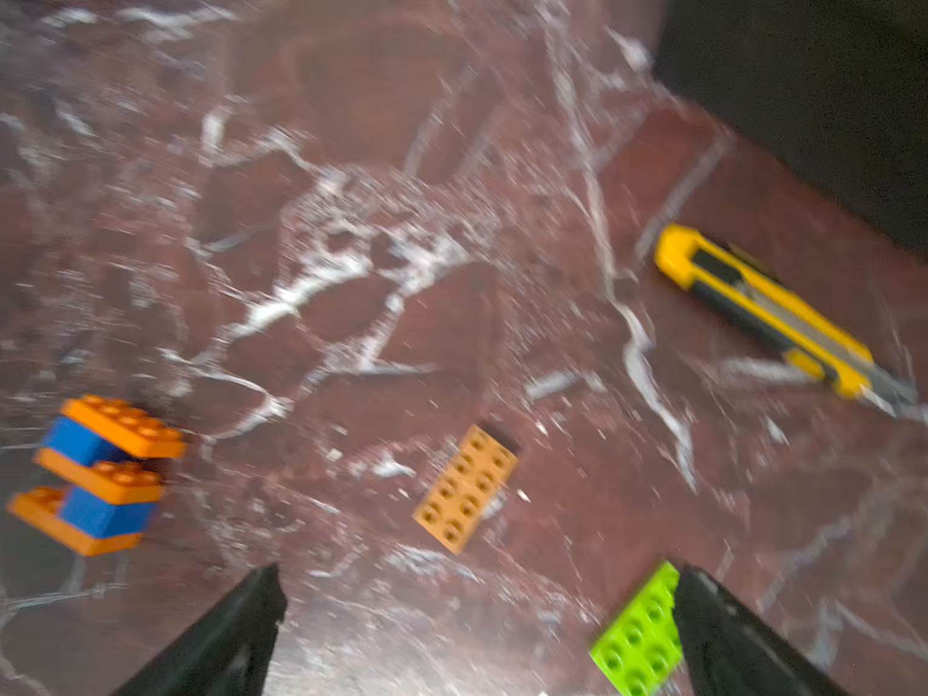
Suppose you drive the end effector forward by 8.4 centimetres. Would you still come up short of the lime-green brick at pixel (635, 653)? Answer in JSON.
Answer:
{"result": false}
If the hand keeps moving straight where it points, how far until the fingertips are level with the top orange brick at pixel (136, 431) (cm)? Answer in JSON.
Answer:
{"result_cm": 14.6}
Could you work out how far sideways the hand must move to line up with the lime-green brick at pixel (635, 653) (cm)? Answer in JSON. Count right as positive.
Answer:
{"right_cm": 8.4}
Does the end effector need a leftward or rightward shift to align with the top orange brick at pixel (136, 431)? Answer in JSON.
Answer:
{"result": "left"}
